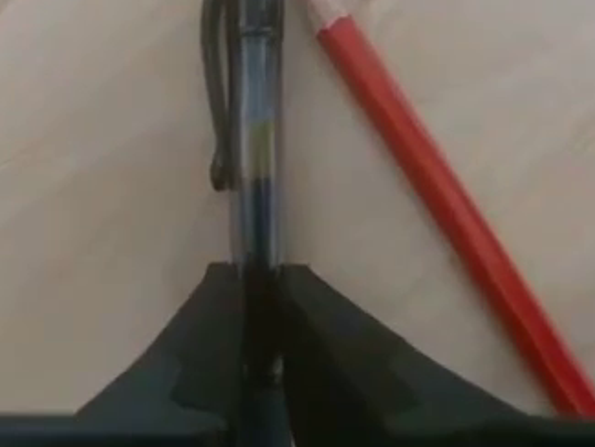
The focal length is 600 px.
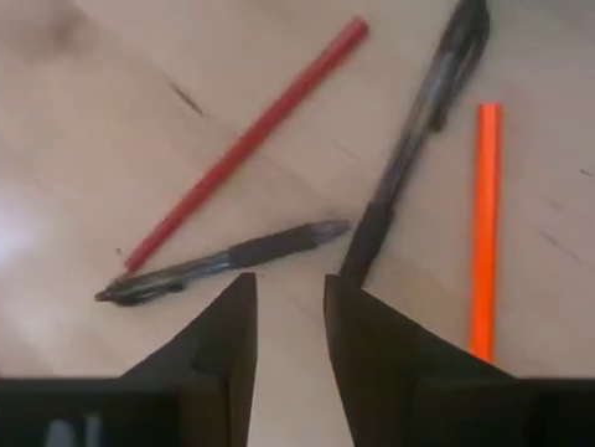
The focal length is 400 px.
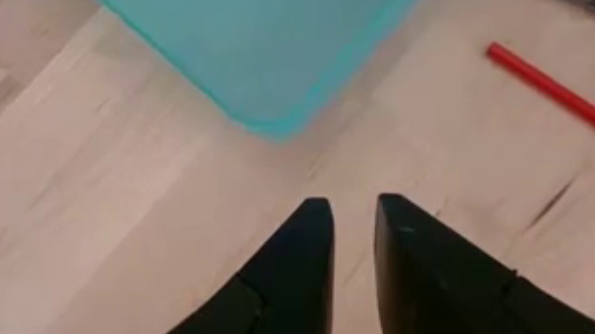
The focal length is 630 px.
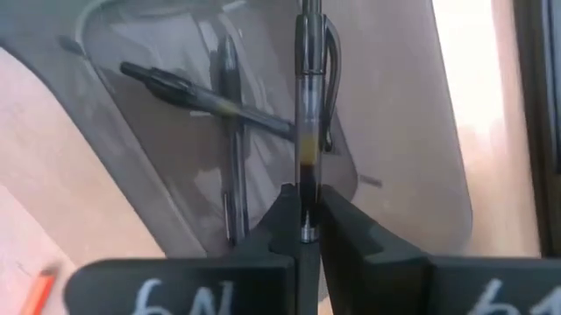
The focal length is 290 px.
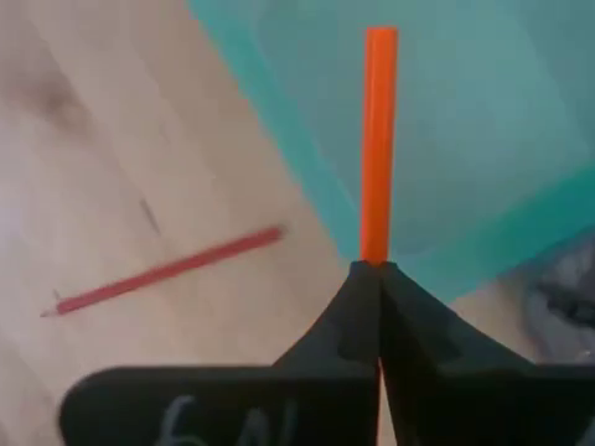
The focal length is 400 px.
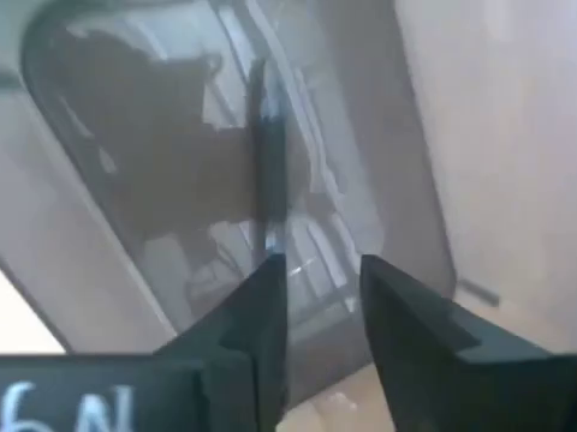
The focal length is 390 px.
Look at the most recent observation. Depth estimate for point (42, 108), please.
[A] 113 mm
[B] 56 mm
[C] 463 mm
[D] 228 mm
[A]

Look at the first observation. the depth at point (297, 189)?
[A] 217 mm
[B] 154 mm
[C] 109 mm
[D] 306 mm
[C]

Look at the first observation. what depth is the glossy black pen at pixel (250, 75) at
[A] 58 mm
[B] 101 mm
[B]

